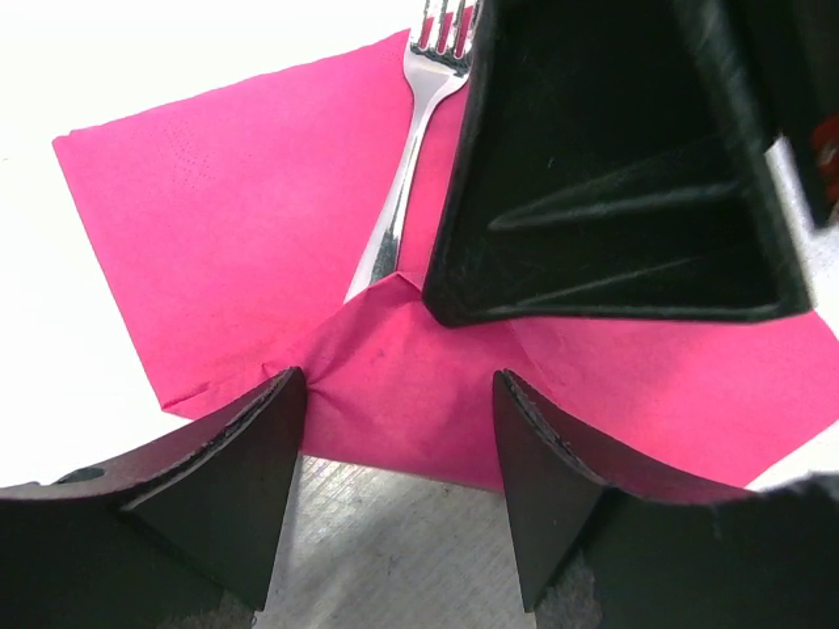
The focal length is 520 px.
Distance, please: fingertips to the pink napkin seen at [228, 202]. Use centimetres. No need to be exact. Looks like 8cm.
How far ahead of the fingertips is the fork, measured along the gripper's pointing direction? Use centimetres. No need to be exact. Around 12cm to go.
With respect to the gripper, is the fork located on the left or on the right? I'm going with right.
